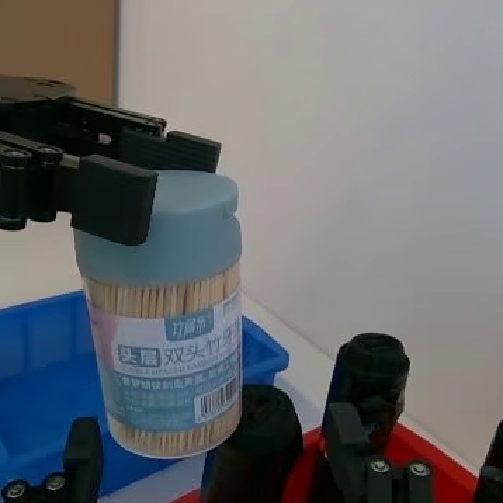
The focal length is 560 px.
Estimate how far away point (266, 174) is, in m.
0.606
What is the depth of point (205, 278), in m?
0.155
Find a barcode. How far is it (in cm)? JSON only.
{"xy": [218, 401], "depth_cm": 17.2}
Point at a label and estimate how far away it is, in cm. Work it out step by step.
Position in the image: (170, 370)
Opposite edges: (102, 372), (240, 357)
Apparent span = sqrt((240 - 102)^2 + (372 - 357)^2) = 139 px
Physical span ≈ 4.3 cm
Distance from the camera = focal length * physical span / apparent span = 560 * 4.3 / 139 = 17.3 cm
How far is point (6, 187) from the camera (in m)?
0.129
